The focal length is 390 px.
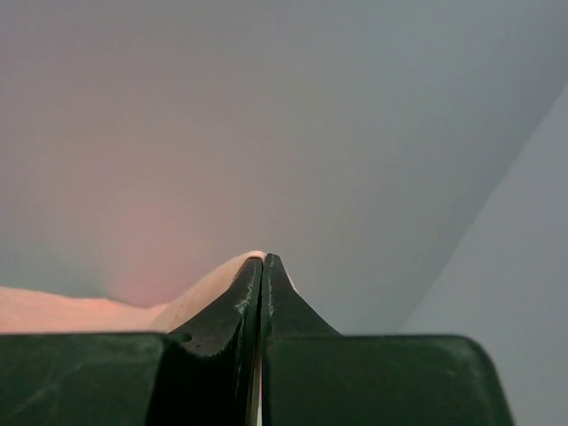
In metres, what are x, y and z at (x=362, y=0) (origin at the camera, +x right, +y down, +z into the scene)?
(0.091, -0.246, 0.443)

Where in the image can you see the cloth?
(53, 309)

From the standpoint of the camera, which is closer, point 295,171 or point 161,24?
point 161,24

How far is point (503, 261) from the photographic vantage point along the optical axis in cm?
54.5

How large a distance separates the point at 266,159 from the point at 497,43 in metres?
0.331

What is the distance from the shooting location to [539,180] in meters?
0.504

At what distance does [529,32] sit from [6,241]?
2.707 ft

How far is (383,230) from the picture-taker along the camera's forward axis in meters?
0.640

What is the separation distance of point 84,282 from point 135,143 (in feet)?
1.013

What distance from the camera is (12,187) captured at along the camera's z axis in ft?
1.878

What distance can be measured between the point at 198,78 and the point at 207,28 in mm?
62

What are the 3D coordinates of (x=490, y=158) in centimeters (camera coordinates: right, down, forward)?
(30.3, -8.0, 56.3)

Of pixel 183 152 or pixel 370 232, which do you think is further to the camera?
pixel 370 232

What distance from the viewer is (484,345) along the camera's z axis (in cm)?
55.4

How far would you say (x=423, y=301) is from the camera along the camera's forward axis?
0.724 metres

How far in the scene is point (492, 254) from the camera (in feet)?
1.864

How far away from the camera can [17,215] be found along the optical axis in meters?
0.602

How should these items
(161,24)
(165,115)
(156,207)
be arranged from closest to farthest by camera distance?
(161,24), (165,115), (156,207)
